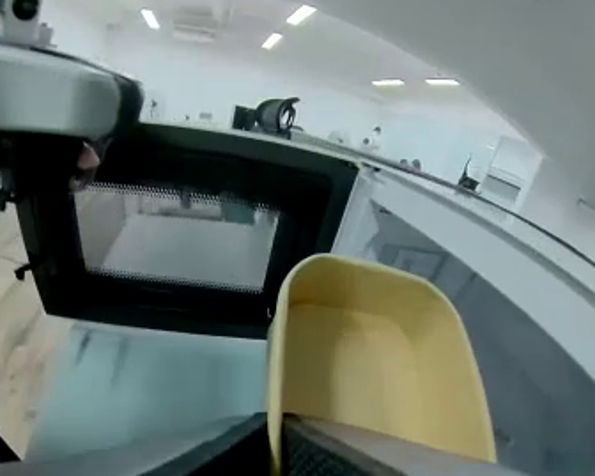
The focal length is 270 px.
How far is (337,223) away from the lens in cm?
28.0

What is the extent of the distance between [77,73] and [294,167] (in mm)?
190

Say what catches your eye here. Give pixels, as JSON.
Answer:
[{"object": "thin yellow wall", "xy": [383, 360]}]

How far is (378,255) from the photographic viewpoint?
1.062ft

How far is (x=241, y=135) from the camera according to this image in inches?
9.03

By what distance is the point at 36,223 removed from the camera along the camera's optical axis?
21.2 centimetres

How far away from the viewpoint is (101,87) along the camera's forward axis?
0.261 ft

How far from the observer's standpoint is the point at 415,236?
0.344 metres

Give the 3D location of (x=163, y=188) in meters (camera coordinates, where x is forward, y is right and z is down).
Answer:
(0.240, -0.126, -0.050)

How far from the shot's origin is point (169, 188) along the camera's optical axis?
240mm

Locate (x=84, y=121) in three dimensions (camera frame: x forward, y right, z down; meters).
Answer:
(0.083, -0.079, -0.047)

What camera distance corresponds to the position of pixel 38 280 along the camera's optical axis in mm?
235
